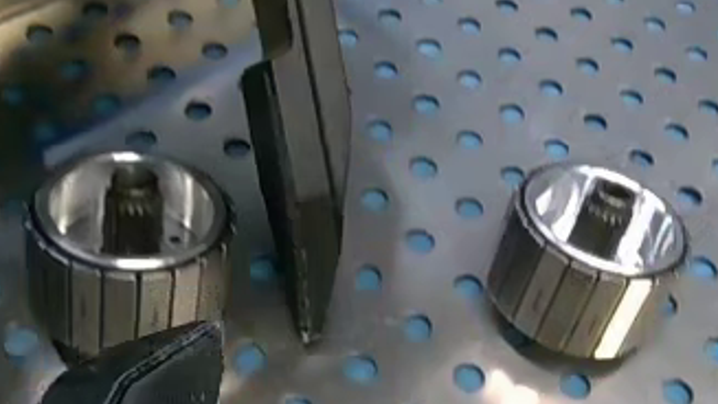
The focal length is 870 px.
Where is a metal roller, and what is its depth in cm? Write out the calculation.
Location: (589, 251)
Opposite edges: (506, 229), (665, 294)
Span in the image = sqrt((665 - 506)^2 + (294 - 229)^2) = 172 px
Real span ≈ 3.2 cm
Distance = focal length * real span / span in the image = 870 * 3.2 / 172 = 16.2 cm
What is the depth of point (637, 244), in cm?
16.3
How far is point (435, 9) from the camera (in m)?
0.235
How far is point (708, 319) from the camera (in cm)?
18.7
